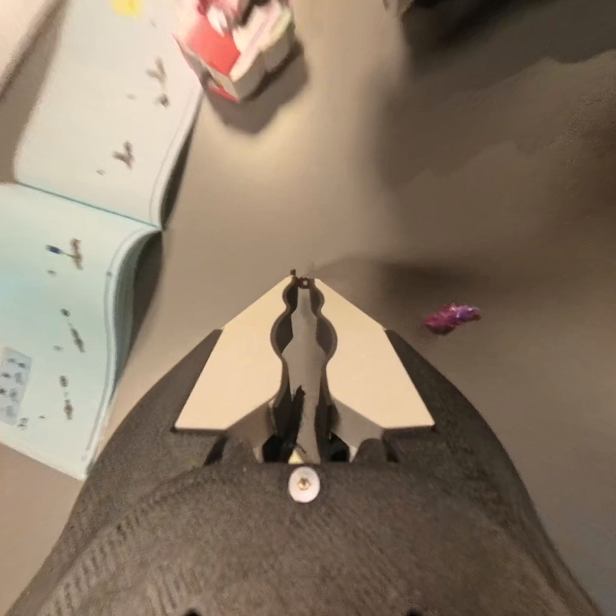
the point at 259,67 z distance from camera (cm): 15.9
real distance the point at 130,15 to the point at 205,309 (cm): 21.9
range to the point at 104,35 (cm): 18.9
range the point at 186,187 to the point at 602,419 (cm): 28.6
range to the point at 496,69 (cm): 15.1
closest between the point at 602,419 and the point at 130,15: point at 602,419
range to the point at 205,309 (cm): 17.8
